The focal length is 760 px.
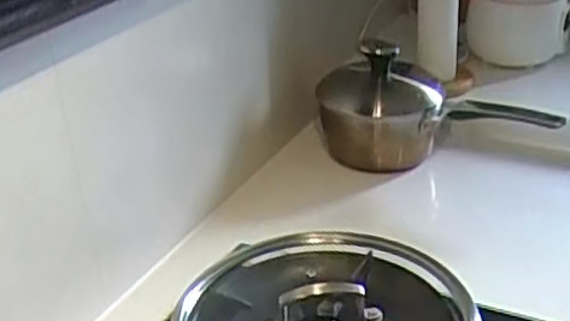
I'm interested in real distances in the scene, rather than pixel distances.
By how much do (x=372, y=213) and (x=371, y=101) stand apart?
0.580ft

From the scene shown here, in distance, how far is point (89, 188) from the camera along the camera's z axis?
0.837 m

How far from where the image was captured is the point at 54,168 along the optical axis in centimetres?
76.1

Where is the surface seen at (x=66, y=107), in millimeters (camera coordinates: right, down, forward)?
(-215, -52, 753)

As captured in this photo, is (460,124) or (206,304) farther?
(460,124)

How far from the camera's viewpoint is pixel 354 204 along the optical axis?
3.752 feet

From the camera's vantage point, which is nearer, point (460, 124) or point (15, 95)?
point (15, 95)

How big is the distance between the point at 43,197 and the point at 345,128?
1.482 feet

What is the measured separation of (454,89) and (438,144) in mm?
190

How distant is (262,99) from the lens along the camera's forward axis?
111.3cm

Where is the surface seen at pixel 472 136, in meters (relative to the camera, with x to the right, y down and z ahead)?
(0.284, -0.036, 1.136)

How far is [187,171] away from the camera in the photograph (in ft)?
4.149

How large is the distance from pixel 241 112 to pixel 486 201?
38.8 cm

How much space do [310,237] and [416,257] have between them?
119mm

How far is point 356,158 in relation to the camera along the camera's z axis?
1139mm

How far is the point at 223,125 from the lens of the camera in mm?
1176

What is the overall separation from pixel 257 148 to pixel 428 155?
10.98 inches

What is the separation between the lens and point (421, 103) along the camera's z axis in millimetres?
1126

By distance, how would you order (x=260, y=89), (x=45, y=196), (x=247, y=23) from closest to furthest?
1. (x=45, y=196)
2. (x=247, y=23)
3. (x=260, y=89)

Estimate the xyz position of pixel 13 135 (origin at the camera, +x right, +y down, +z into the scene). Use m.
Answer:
(-0.244, -0.023, 0.691)

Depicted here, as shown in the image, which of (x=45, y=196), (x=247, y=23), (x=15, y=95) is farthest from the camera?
(x=247, y=23)

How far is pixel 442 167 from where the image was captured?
3.719ft

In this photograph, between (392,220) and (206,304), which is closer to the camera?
(206,304)
